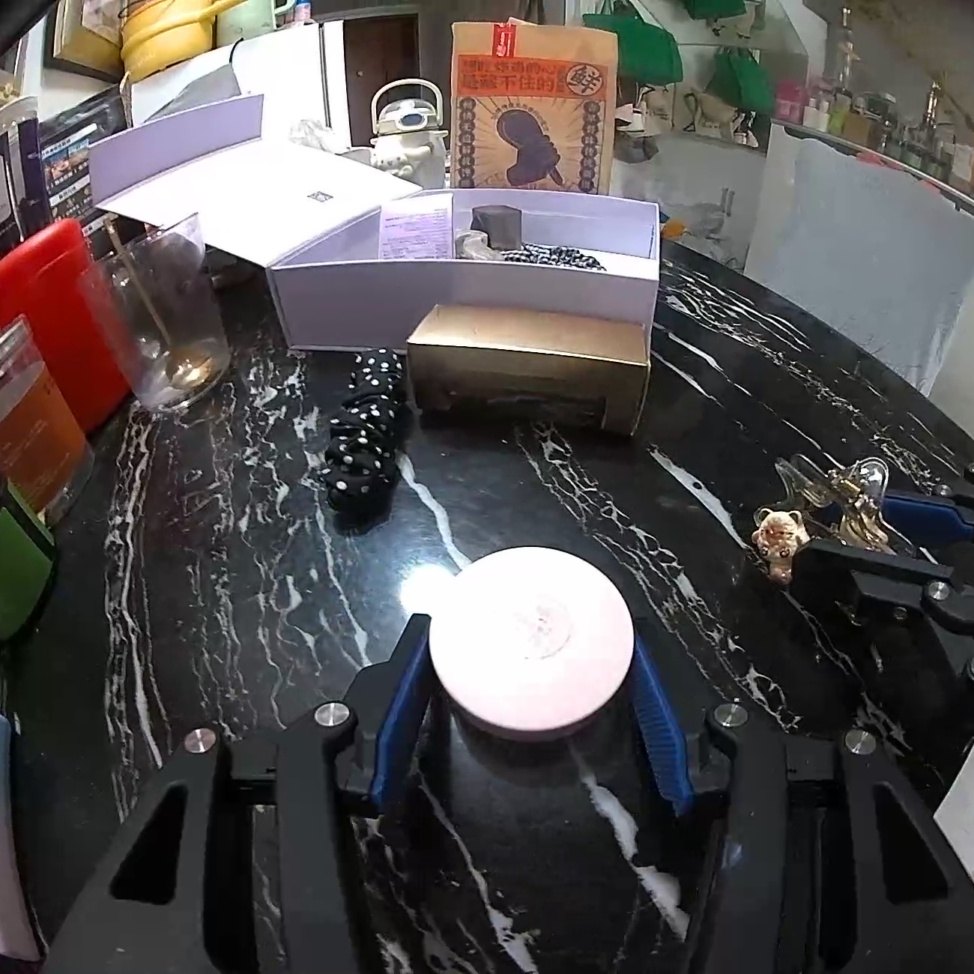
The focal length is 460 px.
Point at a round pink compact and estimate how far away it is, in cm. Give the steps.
Position in the image: (530, 645)
Edges: (429, 643), (634, 639)
Span in the image = sqrt((634 - 429)**2 + (643 - 639)**2) = 205 px
Actual span ~ 4.8 cm
Distance from the camera = focal length * actual span / span in the image = 460 * 4.8 / 205 = 10.8 cm
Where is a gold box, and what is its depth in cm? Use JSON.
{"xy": [528, 368], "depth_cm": 17.9}
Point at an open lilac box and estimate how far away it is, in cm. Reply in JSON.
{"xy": [464, 289], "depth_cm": 20.7}
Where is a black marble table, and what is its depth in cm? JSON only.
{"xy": [228, 563], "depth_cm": 15.2}
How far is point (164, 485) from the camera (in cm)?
17.9
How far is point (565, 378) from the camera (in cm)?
18.0
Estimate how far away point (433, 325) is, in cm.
18.6
